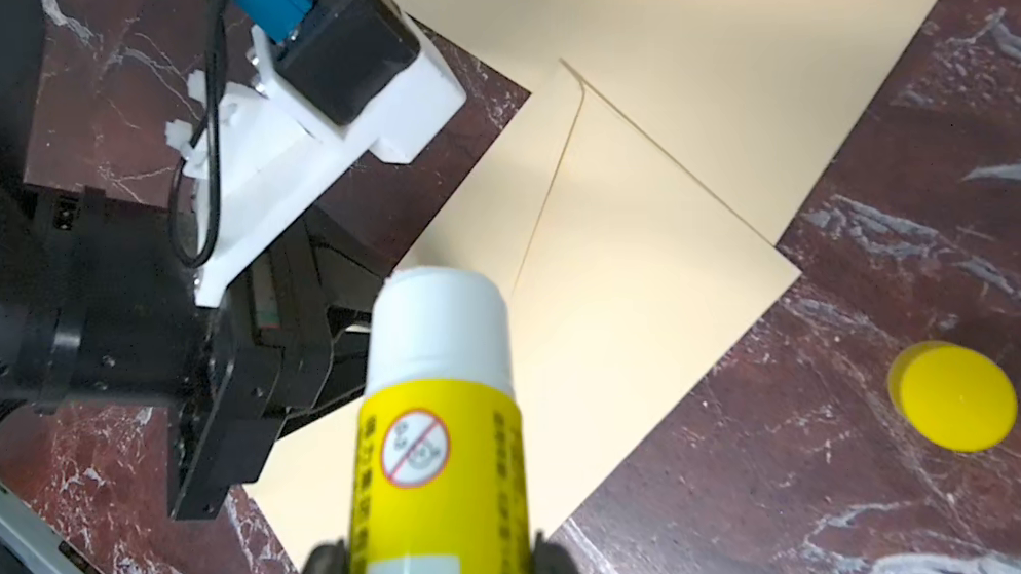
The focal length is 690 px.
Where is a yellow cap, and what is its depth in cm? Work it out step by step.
Location: (953, 392)
Opposite edges: (930, 439), (974, 351)
Size in pixels = √((974 - 930)² + (439 - 351)²) = 98 px
Real size ≈ 2.5 cm
Depth = focal length × real size / size in pixels = 690 × 2.5 / 98 = 17.6 cm
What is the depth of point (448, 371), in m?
0.098
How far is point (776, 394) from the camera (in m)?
0.224
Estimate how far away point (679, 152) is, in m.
0.247
